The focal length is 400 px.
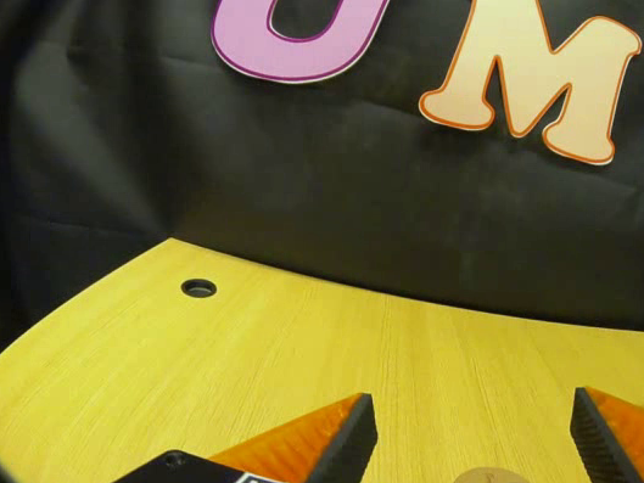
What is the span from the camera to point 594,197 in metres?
0.56

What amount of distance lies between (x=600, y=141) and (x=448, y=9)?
367 millimetres

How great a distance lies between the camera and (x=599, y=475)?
79 mm

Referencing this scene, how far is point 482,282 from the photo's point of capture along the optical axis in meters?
0.65

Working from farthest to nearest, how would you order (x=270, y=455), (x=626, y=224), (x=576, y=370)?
(x=626, y=224) → (x=576, y=370) → (x=270, y=455)

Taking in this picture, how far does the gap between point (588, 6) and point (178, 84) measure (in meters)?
0.69

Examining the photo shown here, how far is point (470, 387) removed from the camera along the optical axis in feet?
1.40

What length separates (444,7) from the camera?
0.47 m

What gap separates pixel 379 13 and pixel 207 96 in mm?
288

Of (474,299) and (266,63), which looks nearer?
(266,63)

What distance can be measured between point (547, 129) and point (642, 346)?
1.775ft

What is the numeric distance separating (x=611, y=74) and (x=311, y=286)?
66.0cm

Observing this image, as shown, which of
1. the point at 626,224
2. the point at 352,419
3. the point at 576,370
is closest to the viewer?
the point at 352,419

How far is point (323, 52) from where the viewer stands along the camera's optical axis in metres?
0.51

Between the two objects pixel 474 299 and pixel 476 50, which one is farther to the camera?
pixel 474 299

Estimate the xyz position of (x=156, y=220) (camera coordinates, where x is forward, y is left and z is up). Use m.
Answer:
(0.660, 0.305, 0.037)

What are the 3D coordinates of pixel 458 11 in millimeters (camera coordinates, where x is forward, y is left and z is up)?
(464, -166, 391)

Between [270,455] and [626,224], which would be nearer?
[270,455]

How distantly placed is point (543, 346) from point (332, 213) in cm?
42.6

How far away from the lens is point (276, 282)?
636mm

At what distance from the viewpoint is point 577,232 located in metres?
0.58

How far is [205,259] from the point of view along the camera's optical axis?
0.65m

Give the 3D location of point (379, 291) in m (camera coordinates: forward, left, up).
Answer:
(0.680, -0.098, -0.099)
